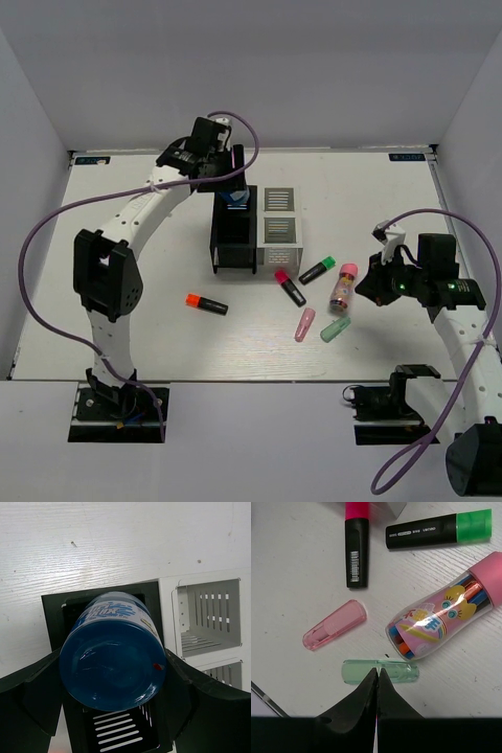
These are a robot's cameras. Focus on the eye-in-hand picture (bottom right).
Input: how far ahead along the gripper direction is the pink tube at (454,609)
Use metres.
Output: 0.08 metres
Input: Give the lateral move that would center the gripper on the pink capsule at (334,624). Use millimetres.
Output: left: 56 millimetres
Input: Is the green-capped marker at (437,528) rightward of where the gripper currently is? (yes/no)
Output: yes
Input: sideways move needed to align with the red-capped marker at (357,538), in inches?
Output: left: 1 inch
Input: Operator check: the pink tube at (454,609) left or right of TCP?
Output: right
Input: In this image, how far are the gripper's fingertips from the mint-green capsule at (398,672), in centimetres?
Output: 12 centimetres
